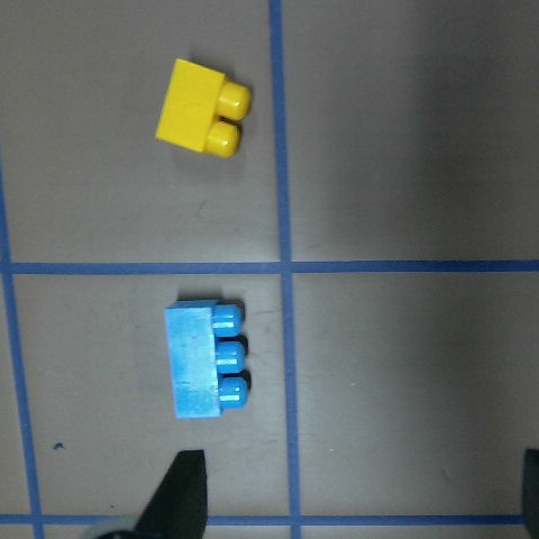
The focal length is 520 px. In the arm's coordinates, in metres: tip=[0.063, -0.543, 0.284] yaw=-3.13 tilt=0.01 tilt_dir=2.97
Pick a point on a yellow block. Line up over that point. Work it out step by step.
Yellow block: pixel (201, 98)
Going straight down, the gripper lands at: (342, 299)
Error right in the image ≈ -0.105 m
Error up in the image ≈ 0.164 m
Image right, in the arm's axes = (cos(yaw), sin(yaw)) = (cos(-3.13), sin(-3.13)) = (-1.000, -0.012)
Image up, in the arm's axes = (-sin(yaw), cos(yaw)) = (0.012, -1.000)
Move = error right · image right + error up · image up = -0.105 · (-1.000, -0.012) + 0.164 · (0.012, -1.000) = (0.107, -0.163) m
Goal = tip + move = (0.063, -0.543) + (0.107, -0.163) = (0.170, -0.706) m
Distance to move = √(0.107² + (-0.163)²) = 0.195 m
Lined up already (within 0.02 m)? 0.195 ≥ 0.02, so no
